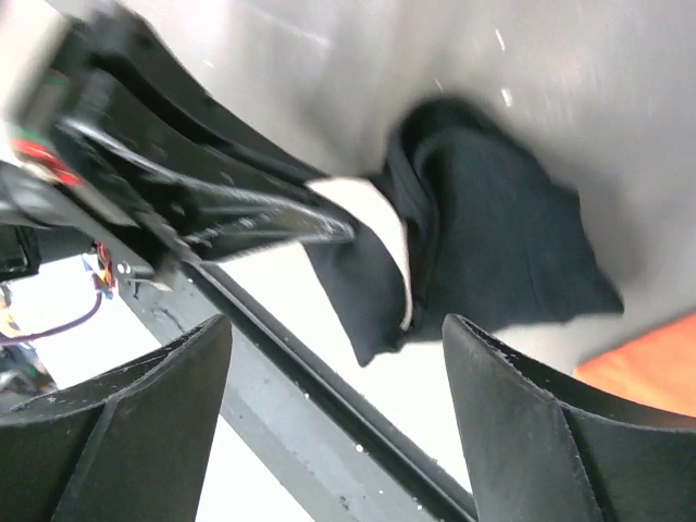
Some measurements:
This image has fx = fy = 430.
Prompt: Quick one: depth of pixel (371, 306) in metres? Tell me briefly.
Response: I'd say 0.190 metres.

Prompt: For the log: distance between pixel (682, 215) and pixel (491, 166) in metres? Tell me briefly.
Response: Approximately 0.065 metres.

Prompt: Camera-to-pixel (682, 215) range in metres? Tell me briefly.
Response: It's about 0.141 metres away.

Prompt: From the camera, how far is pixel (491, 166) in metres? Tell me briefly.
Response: 0.164 metres or so.

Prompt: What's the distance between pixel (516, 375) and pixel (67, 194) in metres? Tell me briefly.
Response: 0.155 metres

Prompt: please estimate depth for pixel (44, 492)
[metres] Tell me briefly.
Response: Its depth is about 0.057 metres.

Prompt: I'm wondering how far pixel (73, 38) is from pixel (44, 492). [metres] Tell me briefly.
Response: My estimate is 0.149 metres.

